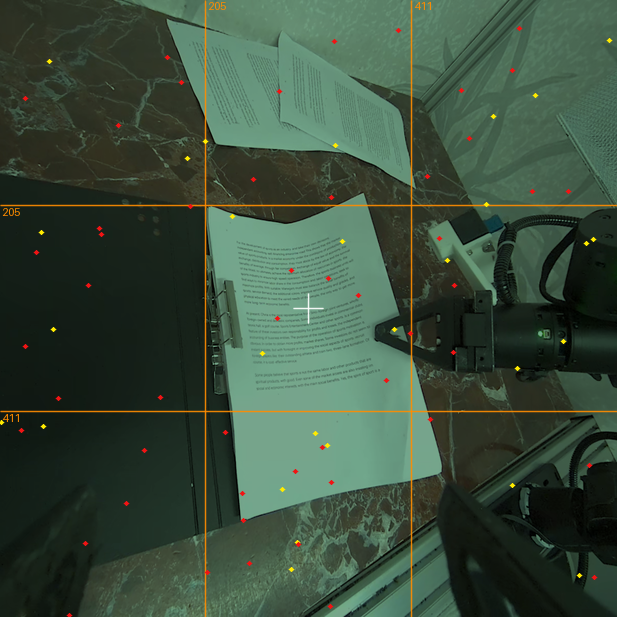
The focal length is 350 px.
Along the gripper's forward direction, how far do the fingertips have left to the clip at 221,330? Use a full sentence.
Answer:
Moving straight along its axis, the tool tip reaches the level of the clip at 221,330 after 0.240 meters.
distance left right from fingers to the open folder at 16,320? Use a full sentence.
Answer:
I need to move sideways to line up with the open folder at 16,320, and the move is 0.198 meters to the left.
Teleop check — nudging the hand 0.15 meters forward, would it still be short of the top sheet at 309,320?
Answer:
yes
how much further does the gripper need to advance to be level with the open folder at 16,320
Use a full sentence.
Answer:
Only counting the approach direction, the open folder at 16,320 is forward of the fingertip plane by 0.185 meters.
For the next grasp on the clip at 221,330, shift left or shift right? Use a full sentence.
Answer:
Horizontally, the clip at 221,330 is offset from the gripper to the left.
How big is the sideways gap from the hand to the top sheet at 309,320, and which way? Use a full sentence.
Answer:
To be in line with the top sheet at 309,320, the fingertips should slide 0.055 meters to the right.
